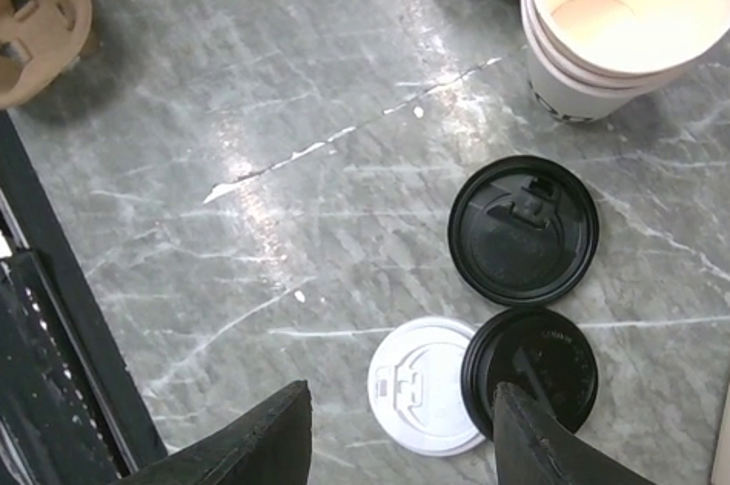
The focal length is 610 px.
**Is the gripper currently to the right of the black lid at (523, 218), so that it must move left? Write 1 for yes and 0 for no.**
0

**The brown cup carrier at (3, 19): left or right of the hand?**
My answer: left.

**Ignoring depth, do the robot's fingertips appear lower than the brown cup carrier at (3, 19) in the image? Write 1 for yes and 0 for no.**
1.

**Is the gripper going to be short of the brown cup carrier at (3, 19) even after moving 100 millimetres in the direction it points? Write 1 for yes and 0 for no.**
1

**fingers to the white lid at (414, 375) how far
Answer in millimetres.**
I'd put it at 230 millimetres.

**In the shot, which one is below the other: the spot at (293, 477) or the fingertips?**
In the shot, the spot at (293, 477) is below the fingertips.

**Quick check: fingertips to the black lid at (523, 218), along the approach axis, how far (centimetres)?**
Approx. 21.3 centimetres.

